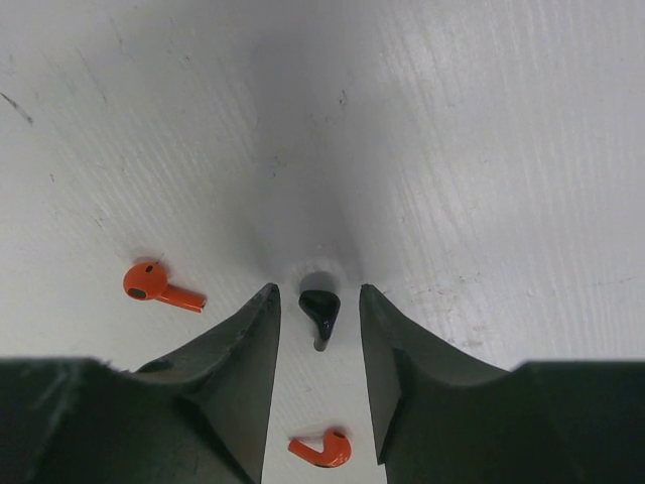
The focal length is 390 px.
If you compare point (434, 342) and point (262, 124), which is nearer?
point (434, 342)

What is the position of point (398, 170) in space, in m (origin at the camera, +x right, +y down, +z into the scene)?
(0.026, -0.025, 0.135)

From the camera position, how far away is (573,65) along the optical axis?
0.117 meters

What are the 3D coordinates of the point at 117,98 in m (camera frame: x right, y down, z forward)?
(-0.066, -0.047, 0.125)

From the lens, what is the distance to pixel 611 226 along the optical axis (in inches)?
5.64

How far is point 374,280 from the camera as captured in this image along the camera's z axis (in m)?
0.157

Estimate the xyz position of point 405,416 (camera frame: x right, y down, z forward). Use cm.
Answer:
(1.5, 3.1, 7.0)

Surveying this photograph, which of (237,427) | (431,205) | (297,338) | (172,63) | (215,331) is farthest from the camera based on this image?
(297,338)

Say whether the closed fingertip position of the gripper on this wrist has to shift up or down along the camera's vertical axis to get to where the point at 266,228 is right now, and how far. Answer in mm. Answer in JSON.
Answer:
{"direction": "up", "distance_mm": 24}

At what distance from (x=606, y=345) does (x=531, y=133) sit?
0.355ft

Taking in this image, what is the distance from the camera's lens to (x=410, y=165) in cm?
13.4

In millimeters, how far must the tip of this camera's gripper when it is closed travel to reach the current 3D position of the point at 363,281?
19

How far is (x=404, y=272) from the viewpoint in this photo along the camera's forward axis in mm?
155

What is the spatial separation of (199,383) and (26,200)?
13.0 cm

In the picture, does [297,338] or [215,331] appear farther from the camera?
[297,338]

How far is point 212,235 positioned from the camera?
5.85 inches

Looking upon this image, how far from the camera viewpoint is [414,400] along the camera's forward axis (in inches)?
2.50

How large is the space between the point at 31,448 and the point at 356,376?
0.542 ft

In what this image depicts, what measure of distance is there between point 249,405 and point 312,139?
0.084 metres

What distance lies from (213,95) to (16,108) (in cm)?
6.5

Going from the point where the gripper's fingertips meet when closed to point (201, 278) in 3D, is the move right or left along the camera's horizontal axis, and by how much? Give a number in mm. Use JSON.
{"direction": "left", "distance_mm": 48}

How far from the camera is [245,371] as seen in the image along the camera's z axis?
8.3 centimetres

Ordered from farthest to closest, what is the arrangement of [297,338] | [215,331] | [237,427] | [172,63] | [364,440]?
[364,440] → [297,338] → [172,63] → [215,331] → [237,427]

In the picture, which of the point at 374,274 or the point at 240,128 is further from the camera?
the point at 374,274

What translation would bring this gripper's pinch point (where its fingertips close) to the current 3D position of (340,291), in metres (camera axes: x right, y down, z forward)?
(0.008, 0.002, 0.011)

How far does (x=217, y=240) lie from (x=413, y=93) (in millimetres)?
87

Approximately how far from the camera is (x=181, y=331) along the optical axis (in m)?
0.172
